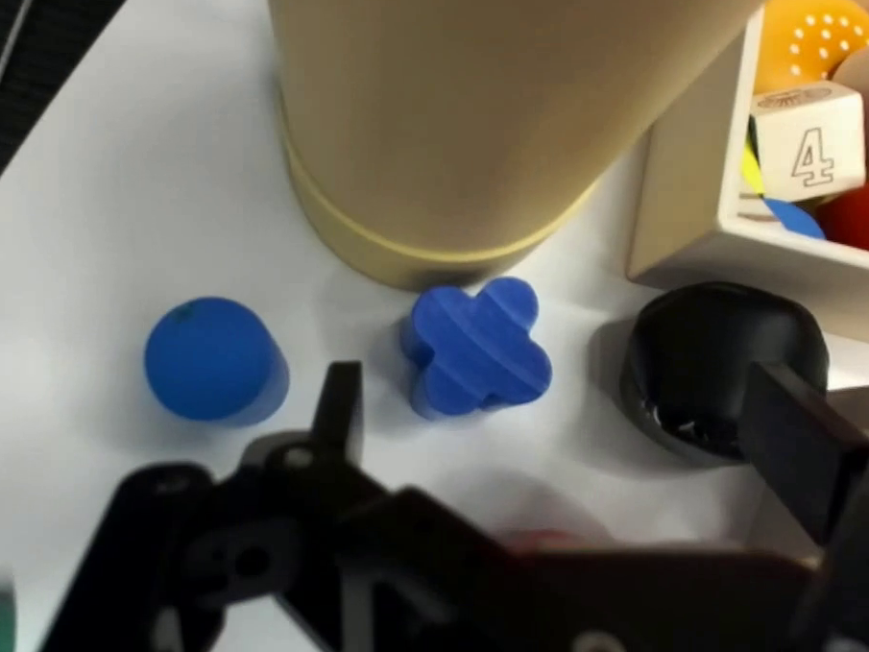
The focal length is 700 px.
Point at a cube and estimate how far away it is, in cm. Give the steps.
Position in the image: (808, 144)
Opposite edges: (802, 85), (820, 196)
Size in the image = √((820 − 802)² + (196 − 85)²) = 112 px
True size ≈ 3.7 cm
Distance = focal length × true size ÷ size in the image = 700 × 3.7 ÷ 112 = 23.1 cm
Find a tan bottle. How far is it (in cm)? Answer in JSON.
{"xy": [461, 106], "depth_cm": 11.2}
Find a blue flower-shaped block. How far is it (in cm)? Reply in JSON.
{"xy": [482, 348], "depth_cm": 19.5}
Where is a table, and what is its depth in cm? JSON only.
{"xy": [106, 230], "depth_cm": 23.0}
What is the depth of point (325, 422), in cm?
12.9
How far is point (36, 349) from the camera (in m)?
0.221
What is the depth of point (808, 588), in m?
0.078
